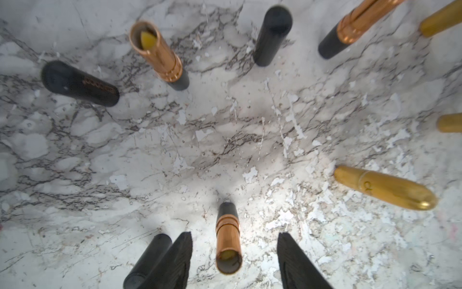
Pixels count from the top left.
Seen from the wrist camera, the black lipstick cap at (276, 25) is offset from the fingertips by 30 millimeters right.
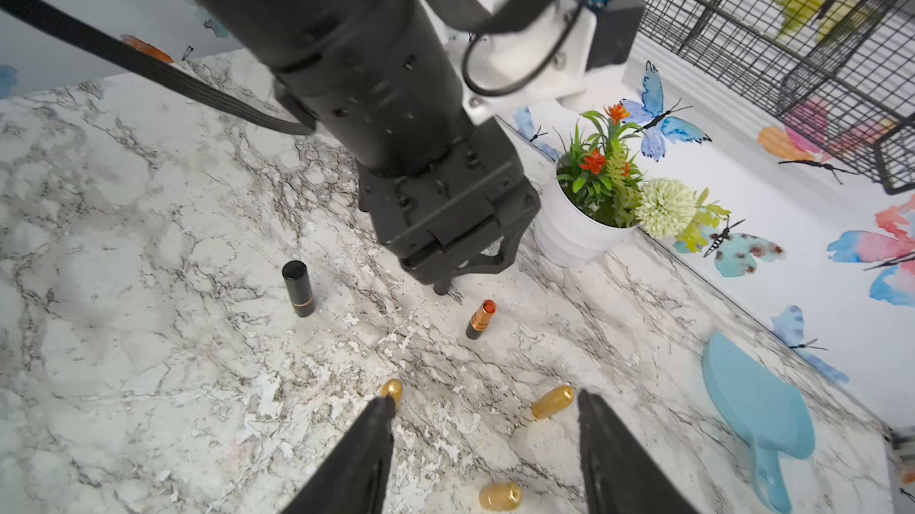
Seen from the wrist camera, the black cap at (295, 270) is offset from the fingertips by 163 millimeters left.
